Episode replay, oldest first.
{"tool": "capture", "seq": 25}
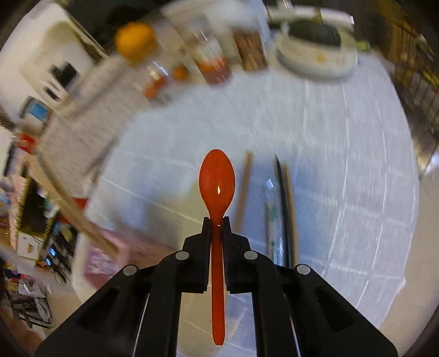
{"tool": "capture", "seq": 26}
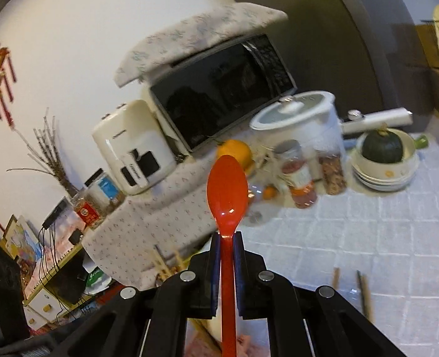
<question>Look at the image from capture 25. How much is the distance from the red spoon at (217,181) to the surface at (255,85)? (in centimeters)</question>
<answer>About 23.7 cm.</answer>
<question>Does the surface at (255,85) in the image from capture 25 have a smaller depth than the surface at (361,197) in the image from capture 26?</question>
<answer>Yes.</answer>
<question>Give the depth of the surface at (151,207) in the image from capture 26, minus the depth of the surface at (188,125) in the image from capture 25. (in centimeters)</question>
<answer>35.0 cm.</answer>
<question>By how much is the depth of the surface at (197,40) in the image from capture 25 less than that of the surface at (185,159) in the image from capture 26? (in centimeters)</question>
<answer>46.5 cm.</answer>
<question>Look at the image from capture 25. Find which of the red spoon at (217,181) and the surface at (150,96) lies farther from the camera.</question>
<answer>The surface at (150,96).</answer>
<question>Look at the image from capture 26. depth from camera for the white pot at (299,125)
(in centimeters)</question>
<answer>About 36.8 cm.</answer>
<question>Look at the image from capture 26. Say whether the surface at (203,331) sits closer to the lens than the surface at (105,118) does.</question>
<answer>Yes.</answer>
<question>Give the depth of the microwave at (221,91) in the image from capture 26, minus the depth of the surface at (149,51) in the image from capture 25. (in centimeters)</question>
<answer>32.2 cm.</answer>
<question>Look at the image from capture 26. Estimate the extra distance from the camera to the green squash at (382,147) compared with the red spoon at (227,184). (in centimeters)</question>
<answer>About 14.2 cm.</answer>
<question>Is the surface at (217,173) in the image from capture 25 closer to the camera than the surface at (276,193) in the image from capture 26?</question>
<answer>Yes.</answer>
